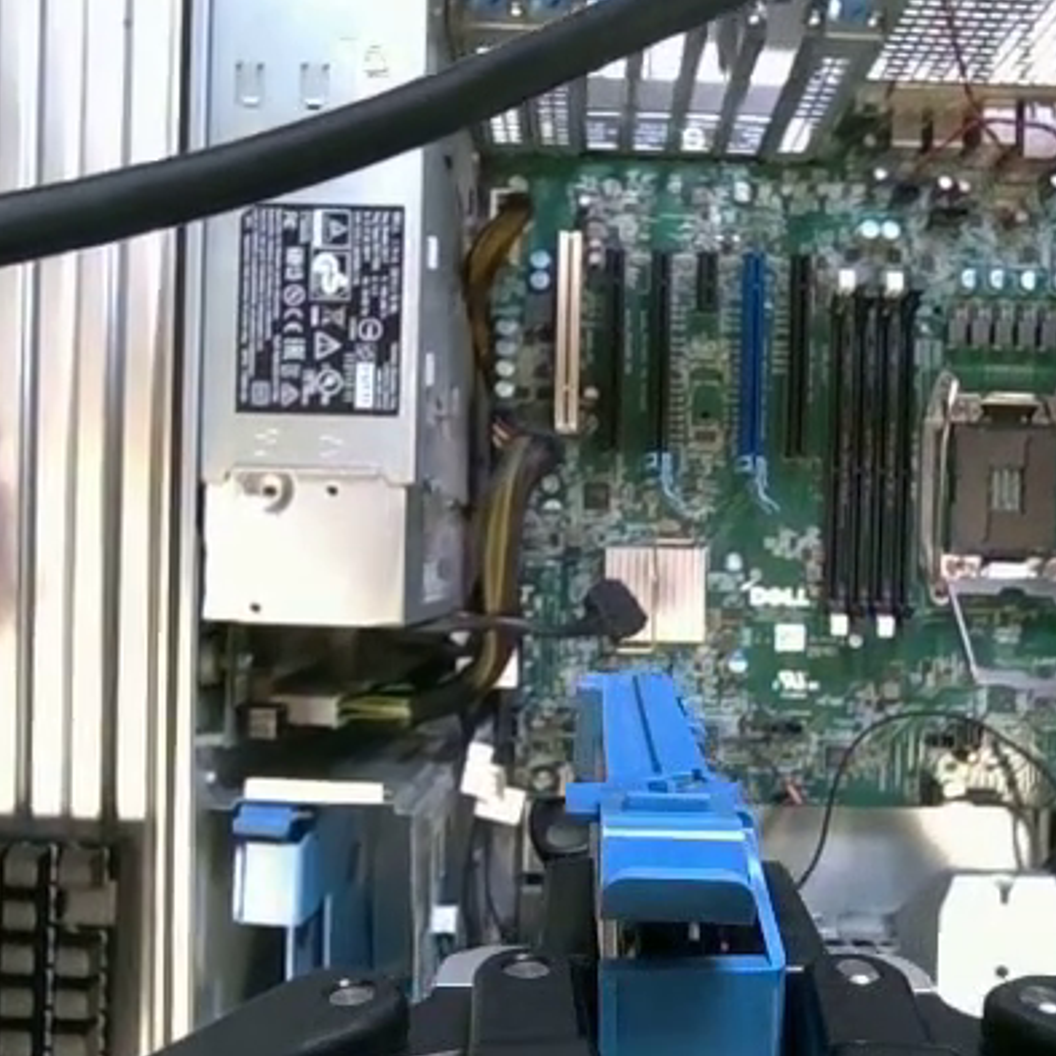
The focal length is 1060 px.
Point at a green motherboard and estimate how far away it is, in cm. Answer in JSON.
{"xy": [869, 408], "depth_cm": 47.2}
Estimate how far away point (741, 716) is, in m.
0.478
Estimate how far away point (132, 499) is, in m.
0.494
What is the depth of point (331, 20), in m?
0.321
